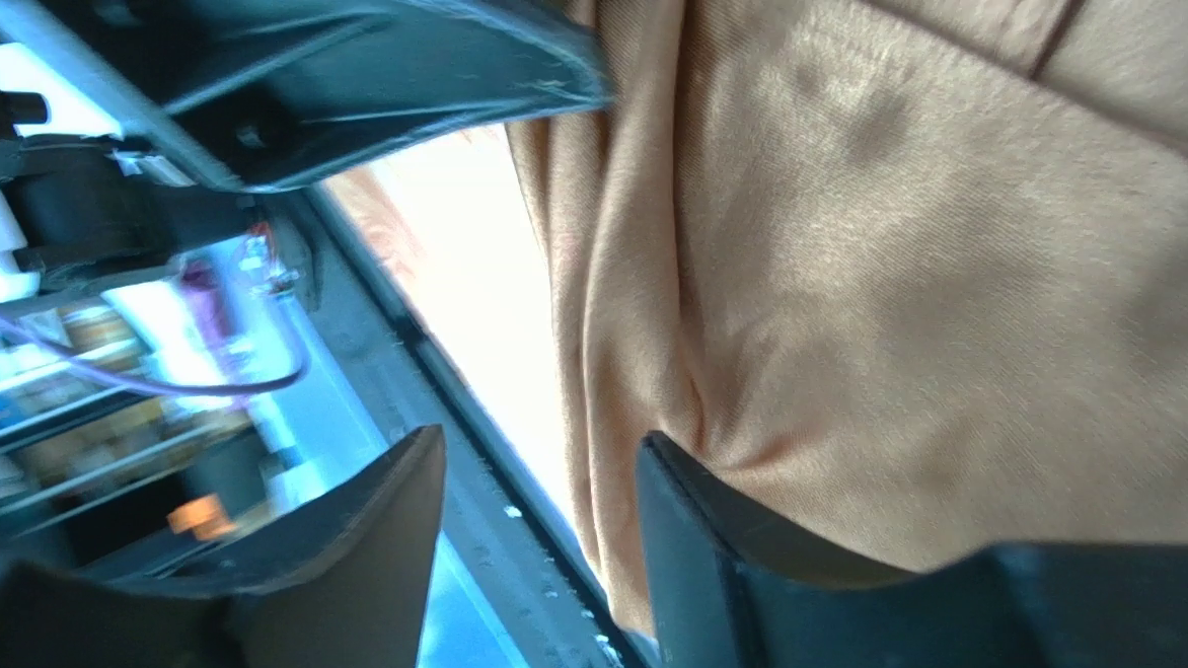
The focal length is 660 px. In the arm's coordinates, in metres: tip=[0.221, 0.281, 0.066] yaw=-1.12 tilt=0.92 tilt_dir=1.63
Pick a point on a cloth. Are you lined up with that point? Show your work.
Cloth: pixel (866, 211)
Where the gripper would land if lowered vertically: (670, 367)
Gap right in the picture ≈ 0.039 m
Gap up in the picture ≈ 0.052 m
Picture right, in the arm's axes = (cos(yaw), sin(yaw)) = (cos(-1.12), sin(-1.12)) = (0.436, -0.900)
Picture up, in the arm's axes = (-sin(yaw), cos(yaw)) = (0.900, 0.436)
Move = gap right × picture right + gap up × picture up = 0.039 × (0.436, -0.900) + 0.052 × (0.900, 0.436) = (0.064, -0.012) m
Target = tip + move = (0.221, 0.281) + (0.064, -0.012) = (0.285, 0.269) m
Length of the move = √(0.064² + (-0.012)²) = 0.065 m
Lined up (within 0.02 m)? 0.065 ≥ 0.02, so no
